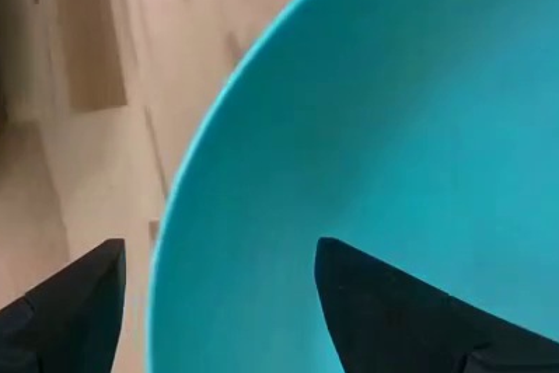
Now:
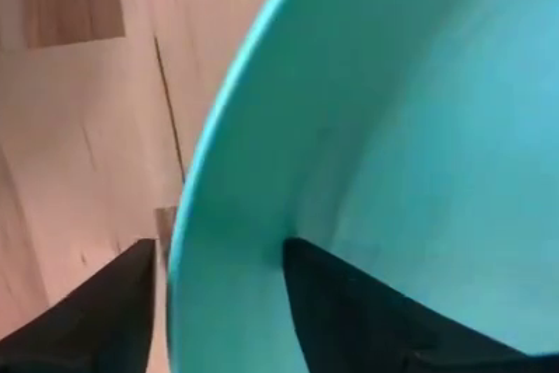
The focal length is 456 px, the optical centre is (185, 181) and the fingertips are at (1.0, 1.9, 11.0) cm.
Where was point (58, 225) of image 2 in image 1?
[86, 235]
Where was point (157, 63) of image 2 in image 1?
[146, 124]
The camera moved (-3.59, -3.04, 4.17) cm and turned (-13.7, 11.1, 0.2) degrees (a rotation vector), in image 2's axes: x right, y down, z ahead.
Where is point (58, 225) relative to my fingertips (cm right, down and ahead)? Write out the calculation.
Match in image 1: (86, 235)
Lens distortion: small
With the camera's turn undone = (86, 235) rotated by (13.7, -11.1, -0.2) degrees = (-12, 126)
Disparity in y = 126 - 225 = -99 px
Pixels from centre = 126 - 181 = -55 px
Depth = (focal length * move down - pixels from centre * move ahead) / disparity = (456 * (-3.04) - (-55) * 4.17) / (-99) = (-1386.24 - (-229.35)) / (-99) = -1156.89 / (-99) = 11.7 cm
Right of the camera = (x - centre x) * depth / focal length = (58 - 185) * 11.7 / 456 = -3.3 cm
Down from the camera = (y - centre y) * depth / focal length = (225 - 181) * 11.7 / 456 = 1.1 cm
From the fingertips = (right, down, depth) - fingertips = (-3.3, 1.1, 11.7) - (1.0, 1.9, 11.0) = (-4.3, -0.8, 0.7) cm
Between the fingers? maybe
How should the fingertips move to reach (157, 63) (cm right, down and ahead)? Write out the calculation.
Match in image 1: (146, 124)
Lens distortion: small
With the camera's turn undone = (146, 124) rotated by (13.7, -11.1, -0.2) degrees = (48, 3)
Disparity in x = 48 - 157 = -109 px
Pixels from centre = 48 - 185 = -137 px
Depth = (focal length * move right - pixels from centre * move ahead) / disparity = (456 * (-3.59) - (-137) * 4.17) / (-109) = (-1637.04 - (-571.29)) / (-109) = -1065.75 / (-109) = 9.8 cm
Right of the camera = (x - centre x) * depth / focal length = (157 - 185) * 9.8 / 456 = -0.6 cm
Down from the camera = (y - centre y) * depth / focal length = (63 - 181) * 9.8 / 456 = -2.5 cm
From the fingertips = (right, down, depth) - fingertips = (-0.6, -2.5, 9.8) - (1.0, 1.9, 11.0) = (-1.6, -4.4, -1.2) cm
Between the fingers? no
